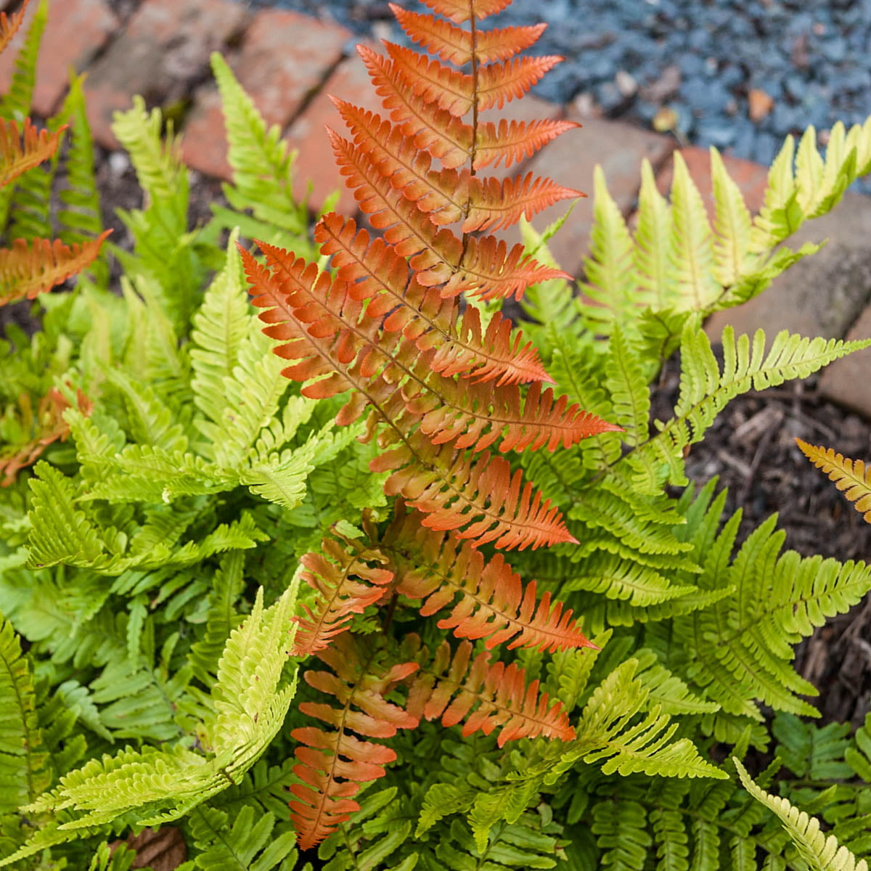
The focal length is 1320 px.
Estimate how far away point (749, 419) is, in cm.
95.6
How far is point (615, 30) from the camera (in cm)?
119.9
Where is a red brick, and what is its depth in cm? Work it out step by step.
Position in the image: (267, 81)
Edges: (186, 160), (323, 23)
Size in pixels = sqrt((323 - 186)^2 + (160 - 23)^2) = 194 px
Physical size: about 17.0 cm
Distance = focal length * physical size / size in pixels = 1320 * 17.0 / 194 = 115.7 cm
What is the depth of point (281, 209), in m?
0.898
